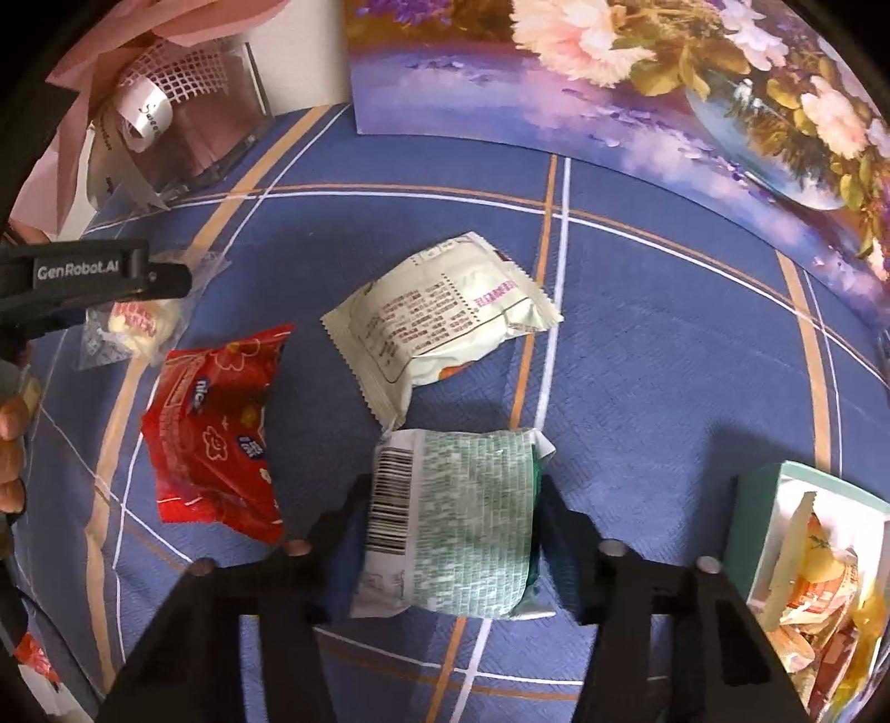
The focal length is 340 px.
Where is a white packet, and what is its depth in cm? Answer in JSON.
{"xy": [455, 300], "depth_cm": 12.9}
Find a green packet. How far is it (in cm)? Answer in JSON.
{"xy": [449, 540], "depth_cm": 9.5}
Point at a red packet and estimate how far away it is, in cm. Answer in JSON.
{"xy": [202, 425], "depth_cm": 9.0}
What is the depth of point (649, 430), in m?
0.128
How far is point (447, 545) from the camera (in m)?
0.094
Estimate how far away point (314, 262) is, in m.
0.163
